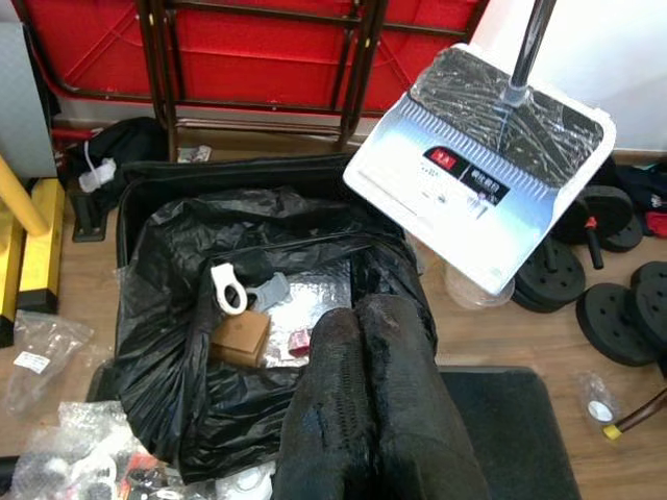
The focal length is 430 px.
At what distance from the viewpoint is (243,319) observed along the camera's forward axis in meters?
0.751

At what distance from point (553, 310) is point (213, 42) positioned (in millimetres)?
1007

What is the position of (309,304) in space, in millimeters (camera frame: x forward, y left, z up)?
(789, 59, -101)

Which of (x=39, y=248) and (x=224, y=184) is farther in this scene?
(x=39, y=248)

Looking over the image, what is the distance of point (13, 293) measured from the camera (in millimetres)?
816

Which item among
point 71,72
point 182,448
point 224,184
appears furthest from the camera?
point 71,72

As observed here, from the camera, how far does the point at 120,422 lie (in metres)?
0.732

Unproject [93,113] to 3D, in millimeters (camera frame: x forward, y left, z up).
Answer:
(1002, 595, 331)

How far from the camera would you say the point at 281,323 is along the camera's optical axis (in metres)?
0.766

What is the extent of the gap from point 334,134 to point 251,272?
0.421 metres

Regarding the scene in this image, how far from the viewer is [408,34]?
2.850 feet

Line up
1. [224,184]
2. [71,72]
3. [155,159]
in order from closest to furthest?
[224,184] < [71,72] < [155,159]

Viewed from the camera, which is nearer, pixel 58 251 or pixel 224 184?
pixel 224 184

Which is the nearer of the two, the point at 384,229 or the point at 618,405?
the point at 384,229

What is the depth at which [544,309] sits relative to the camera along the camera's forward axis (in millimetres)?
1063

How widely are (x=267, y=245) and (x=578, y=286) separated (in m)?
0.791

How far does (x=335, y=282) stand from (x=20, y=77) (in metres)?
0.646

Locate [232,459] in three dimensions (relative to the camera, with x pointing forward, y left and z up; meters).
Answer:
(0.681, 0.176, -0.340)

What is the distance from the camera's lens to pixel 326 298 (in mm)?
802

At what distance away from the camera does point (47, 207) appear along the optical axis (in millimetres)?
900

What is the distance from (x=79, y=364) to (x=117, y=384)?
0.285m

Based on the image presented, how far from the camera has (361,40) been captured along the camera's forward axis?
79.6 cm

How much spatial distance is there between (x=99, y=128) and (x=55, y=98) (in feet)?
0.373
